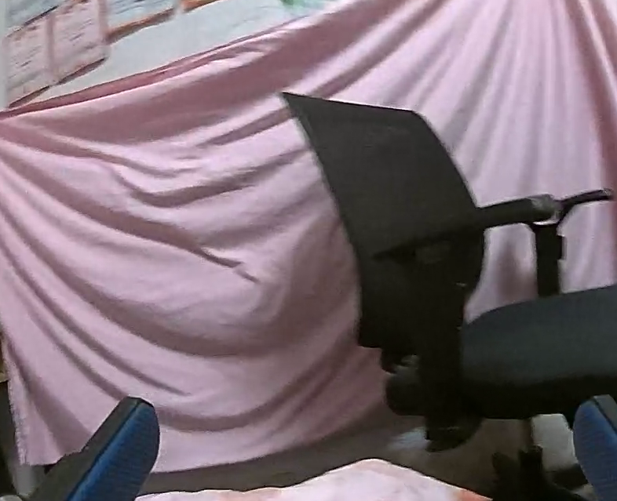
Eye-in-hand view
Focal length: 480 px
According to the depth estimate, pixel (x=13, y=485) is 1.277 m from the camera.
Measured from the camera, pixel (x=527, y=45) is 1.034 m away.
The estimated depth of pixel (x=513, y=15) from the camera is 1.036 m.
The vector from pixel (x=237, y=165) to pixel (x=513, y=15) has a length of 0.786 m.
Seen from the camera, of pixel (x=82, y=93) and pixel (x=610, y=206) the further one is pixel (x=82, y=93).
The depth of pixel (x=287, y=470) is 1.138 m.
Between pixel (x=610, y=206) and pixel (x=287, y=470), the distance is 1.042 m.
